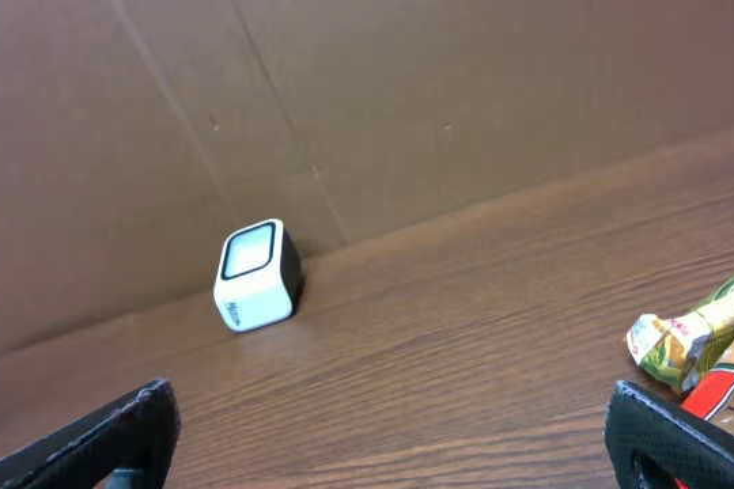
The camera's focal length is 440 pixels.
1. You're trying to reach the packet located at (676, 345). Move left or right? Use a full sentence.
To line up with the packet located at (676, 345), the gripper must shift right.
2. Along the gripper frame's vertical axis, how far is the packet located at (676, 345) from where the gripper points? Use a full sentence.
In the gripper's frame, the vertical correction needed to align with the packet located at (676, 345) is 8.6cm down.
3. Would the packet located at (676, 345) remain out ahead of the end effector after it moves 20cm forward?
no
